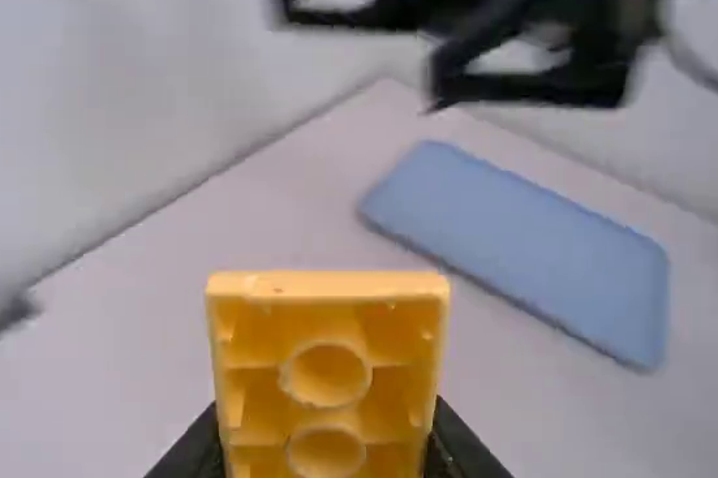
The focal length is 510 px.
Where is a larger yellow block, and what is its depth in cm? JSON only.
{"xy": [326, 357], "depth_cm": 7.6}
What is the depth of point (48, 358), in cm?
41.5
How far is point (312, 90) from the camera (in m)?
0.801
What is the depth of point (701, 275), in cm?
70.1
